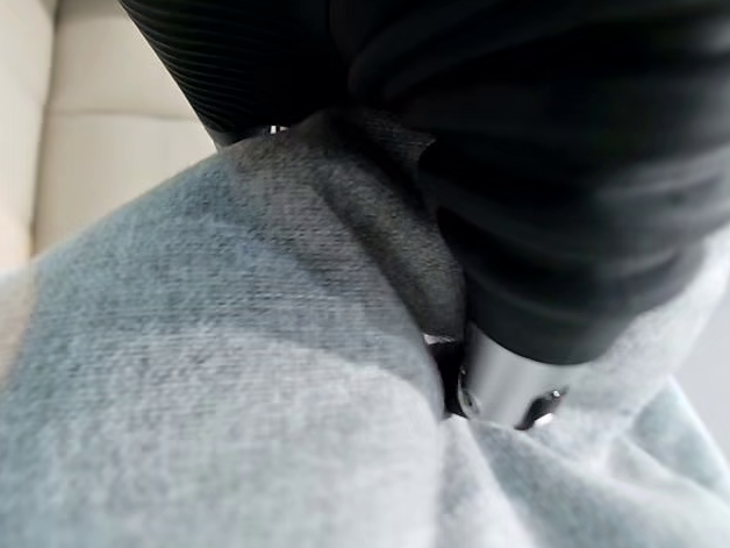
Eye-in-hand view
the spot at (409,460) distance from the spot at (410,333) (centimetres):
2.4
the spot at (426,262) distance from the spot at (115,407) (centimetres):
5.8
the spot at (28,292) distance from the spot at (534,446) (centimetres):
11.2
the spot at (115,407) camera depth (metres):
0.057
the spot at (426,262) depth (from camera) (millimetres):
72
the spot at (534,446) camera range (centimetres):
8.7
